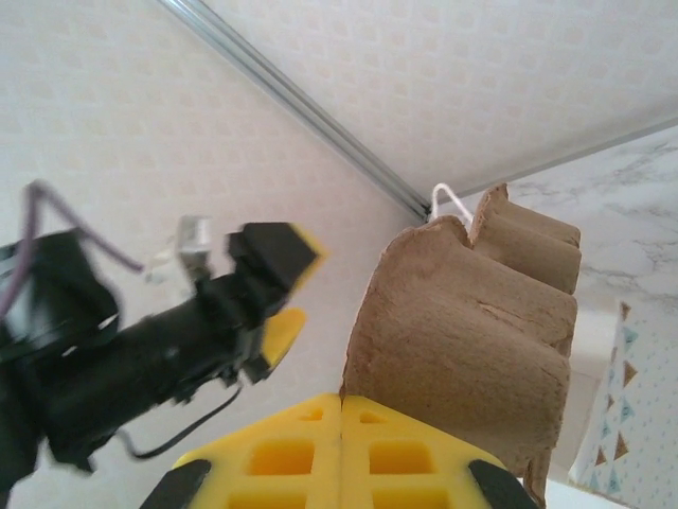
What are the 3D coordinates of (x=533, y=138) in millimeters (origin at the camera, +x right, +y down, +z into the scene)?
(335, -206, 718)

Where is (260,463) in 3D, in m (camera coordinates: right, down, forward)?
(-0.013, 0.035, 0.070)

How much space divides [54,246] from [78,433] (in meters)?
0.10

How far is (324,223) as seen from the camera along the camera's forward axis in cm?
82.2

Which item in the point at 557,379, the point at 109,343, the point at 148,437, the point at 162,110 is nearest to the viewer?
the point at 557,379

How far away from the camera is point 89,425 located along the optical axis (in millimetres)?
231

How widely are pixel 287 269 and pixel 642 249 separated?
491mm

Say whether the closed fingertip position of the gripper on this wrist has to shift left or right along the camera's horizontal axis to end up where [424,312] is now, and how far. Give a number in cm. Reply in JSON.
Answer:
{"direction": "right", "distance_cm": 2.1}

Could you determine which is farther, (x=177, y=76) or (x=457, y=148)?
(x=457, y=148)

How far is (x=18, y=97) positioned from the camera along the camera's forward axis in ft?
1.78

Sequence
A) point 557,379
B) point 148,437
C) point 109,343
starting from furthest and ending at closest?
point 148,437 → point 109,343 → point 557,379

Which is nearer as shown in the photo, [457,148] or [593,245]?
[593,245]

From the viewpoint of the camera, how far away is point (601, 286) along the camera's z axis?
21.45 inches

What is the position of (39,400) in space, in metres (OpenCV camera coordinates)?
(-0.161, 0.077, 0.223)

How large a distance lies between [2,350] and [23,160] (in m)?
0.43

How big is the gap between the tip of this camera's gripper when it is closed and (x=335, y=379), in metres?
0.70

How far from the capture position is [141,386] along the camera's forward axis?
24.7 cm

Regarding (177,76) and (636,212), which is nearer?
(636,212)

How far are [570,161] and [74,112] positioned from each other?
0.77m

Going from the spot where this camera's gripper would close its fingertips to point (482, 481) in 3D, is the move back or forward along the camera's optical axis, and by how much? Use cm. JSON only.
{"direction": "back", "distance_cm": 3.5}

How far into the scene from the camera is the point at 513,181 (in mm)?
776

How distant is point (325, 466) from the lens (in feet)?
0.20

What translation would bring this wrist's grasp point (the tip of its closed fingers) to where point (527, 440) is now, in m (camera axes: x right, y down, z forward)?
(0.044, 0.008, 0.005)

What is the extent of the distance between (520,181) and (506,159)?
5.3cm

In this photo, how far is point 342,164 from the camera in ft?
2.88

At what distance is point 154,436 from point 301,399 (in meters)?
0.24

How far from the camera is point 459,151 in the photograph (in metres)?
0.80
